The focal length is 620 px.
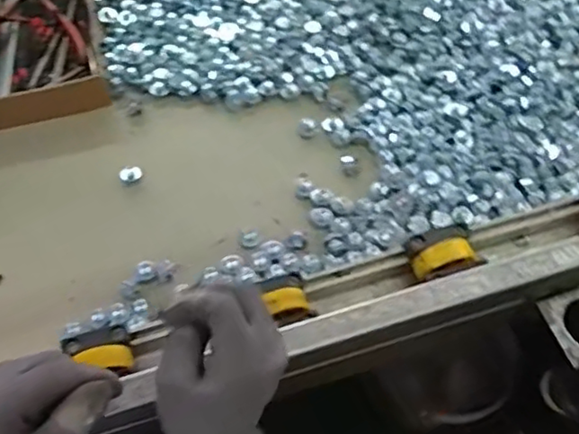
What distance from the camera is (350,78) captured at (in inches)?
26.29

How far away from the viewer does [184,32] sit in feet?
2.279

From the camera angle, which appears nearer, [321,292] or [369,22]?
[321,292]

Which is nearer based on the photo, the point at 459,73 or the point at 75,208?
the point at 75,208

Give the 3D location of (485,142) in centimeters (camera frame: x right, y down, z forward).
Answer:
(18.5, -7.2, 62.2)

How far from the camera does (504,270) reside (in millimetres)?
479

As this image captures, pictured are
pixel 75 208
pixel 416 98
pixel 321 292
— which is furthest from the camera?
pixel 416 98

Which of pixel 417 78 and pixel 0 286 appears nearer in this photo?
pixel 0 286

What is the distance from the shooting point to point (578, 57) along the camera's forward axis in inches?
26.95

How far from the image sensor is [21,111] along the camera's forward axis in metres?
0.631

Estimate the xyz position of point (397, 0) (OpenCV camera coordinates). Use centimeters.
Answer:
(12.0, -24.4, 71.7)

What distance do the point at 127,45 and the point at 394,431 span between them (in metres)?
0.672

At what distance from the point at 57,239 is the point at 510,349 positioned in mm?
726

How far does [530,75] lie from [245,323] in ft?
1.460

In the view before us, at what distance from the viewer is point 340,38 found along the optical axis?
2.269 feet

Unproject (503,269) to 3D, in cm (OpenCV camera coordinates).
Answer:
(15.7, 3.9, 48.0)

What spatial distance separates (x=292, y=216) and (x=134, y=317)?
178 mm

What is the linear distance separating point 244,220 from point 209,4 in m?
0.290

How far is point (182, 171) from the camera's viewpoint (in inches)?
24.47

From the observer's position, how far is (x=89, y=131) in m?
0.643

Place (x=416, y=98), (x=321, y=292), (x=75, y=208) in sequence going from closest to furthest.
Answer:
(x=321, y=292) → (x=75, y=208) → (x=416, y=98)

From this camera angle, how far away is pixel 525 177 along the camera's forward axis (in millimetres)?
602

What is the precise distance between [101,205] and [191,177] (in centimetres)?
9.5
